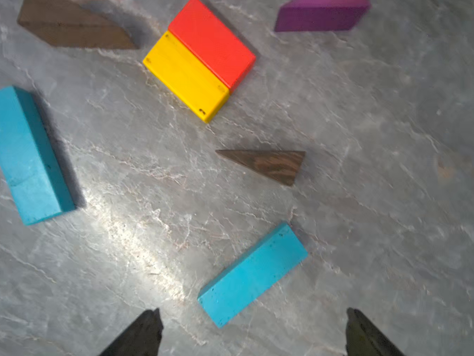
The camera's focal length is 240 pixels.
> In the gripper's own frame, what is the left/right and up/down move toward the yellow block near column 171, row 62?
left by 5.7cm, then up by 9.1cm
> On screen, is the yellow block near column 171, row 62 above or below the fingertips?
above
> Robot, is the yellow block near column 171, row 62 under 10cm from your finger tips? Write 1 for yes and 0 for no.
0
